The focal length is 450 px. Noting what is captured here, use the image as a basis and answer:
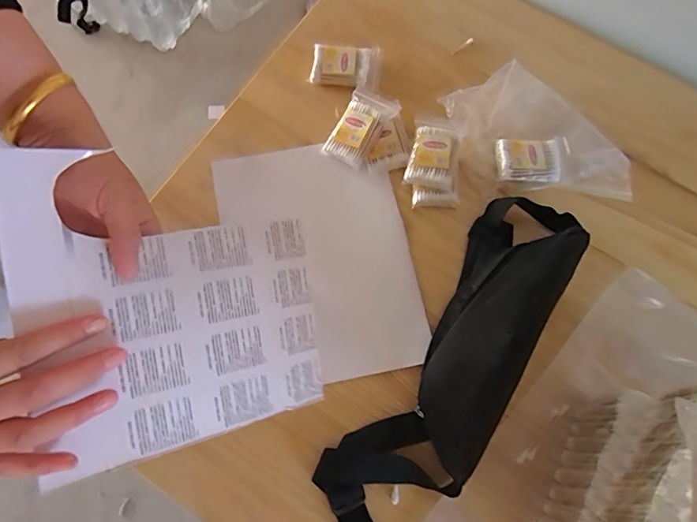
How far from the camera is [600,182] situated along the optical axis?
0.559 meters

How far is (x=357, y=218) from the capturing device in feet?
1.819

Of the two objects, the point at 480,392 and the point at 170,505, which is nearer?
the point at 480,392

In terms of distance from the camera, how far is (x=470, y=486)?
18.67 inches

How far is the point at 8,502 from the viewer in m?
0.914

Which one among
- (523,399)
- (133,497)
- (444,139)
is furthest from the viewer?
(133,497)

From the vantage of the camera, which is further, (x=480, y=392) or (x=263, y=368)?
(x=480, y=392)

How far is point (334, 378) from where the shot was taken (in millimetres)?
489

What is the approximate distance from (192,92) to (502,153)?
100.5 centimetres

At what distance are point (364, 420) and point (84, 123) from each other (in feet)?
1.268

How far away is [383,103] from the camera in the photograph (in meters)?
0.575

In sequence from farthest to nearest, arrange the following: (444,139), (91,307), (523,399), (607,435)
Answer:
(444,139) → (523,399) → (607,435) → (91,307)

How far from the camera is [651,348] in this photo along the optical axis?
0.509 metres

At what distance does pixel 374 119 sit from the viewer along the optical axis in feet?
1.840

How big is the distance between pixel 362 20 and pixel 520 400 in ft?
1.827

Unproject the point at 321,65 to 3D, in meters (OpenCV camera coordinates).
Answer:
(-0.037, -0.265, 0.606)

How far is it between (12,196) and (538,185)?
1.735ft

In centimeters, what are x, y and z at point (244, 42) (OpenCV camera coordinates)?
(-31.7, -66.2, 135.3)

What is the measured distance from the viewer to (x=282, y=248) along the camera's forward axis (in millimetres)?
369

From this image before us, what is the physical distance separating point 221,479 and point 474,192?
43.9 centimetres

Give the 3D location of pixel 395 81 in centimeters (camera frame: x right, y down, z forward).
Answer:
(6.4, -24.4, 61.1)

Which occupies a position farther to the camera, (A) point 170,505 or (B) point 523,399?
(A) point 170,505

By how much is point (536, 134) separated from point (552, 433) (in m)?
0.351
